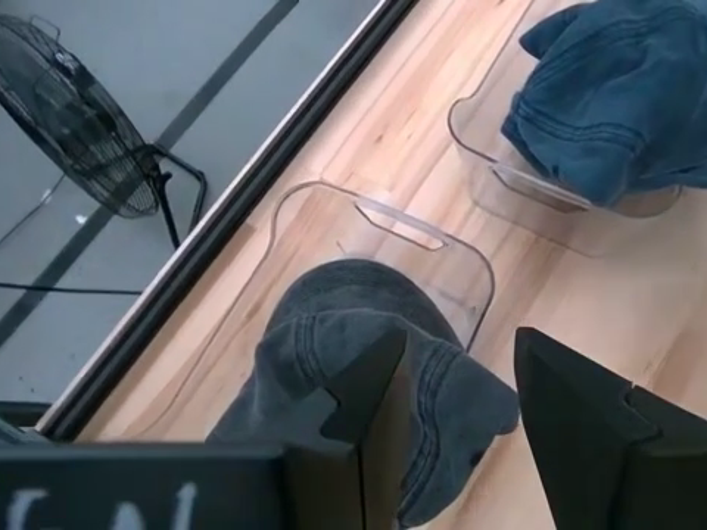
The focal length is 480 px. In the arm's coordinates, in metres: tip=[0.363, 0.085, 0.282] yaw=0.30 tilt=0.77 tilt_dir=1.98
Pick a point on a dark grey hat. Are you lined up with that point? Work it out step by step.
Dark grey hat: at (352, 299)
Going straight down, the gripper lands at: (471, 415)
Offset right in the image ≈ -0.072 m
Offset up in the image ≈ 0.077 m
Image right, in the arm's axes = (cos(yaw), sin(yaw)) = (cos(0.30), sin(0.30)) = (0.955, 0.296)
Image up, in the arm's axes = (-sin(yaw), cos(yaw)) = (-0.296, 0.955)
Move = offset right × image right + offset up × image up = -0.072 × (0.955, 0.296) + 0.077 × (-0.296, 0.955) = (-0.092, 0.052) m
New position = tip + move = (0.363, 0.085) + (-0.092, 0.052) = (0.271, 0.137) m
Distance to move = √((-0.092)² + 0.052²) = 0.106 m
Lined up (within 0.02 m)? 0.106 ≥ 0.02, so no
